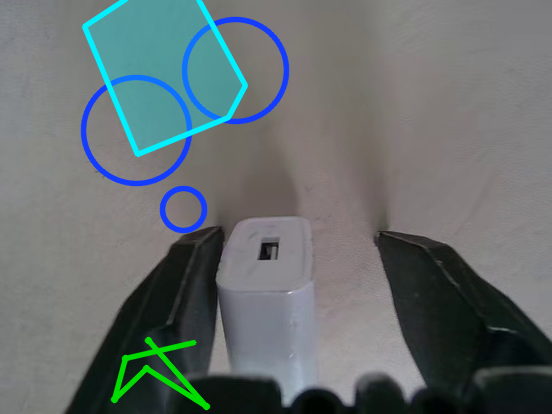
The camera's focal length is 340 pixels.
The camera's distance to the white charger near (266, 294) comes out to 75 mm.
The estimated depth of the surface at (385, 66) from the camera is 88 mm.
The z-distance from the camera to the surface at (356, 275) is 110 mm.
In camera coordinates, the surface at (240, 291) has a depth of 75 mm.
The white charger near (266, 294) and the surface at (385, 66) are 65 mm apart.
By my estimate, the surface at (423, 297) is 78 mm from the camera.
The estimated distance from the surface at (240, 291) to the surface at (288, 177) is 39 mm.
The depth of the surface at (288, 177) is 100 mm.
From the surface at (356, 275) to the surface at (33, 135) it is 108 mm.
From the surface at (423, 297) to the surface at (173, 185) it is 74 mm.
